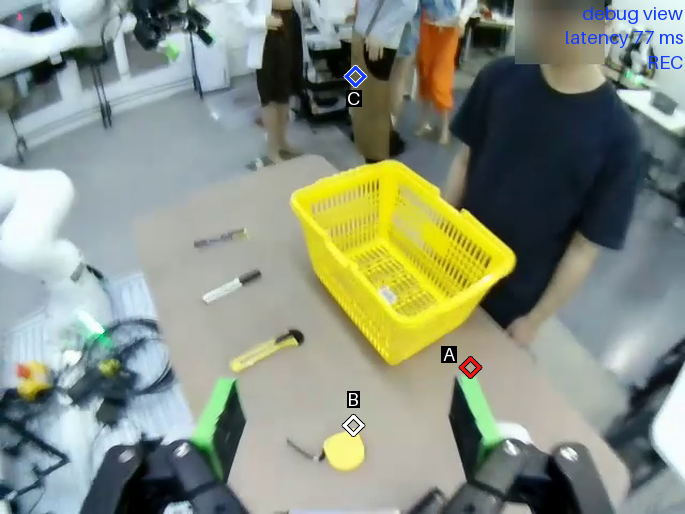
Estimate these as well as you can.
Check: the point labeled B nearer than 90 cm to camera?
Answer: Yes
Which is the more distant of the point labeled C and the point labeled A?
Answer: point labeled C
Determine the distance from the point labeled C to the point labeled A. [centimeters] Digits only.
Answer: 183.8
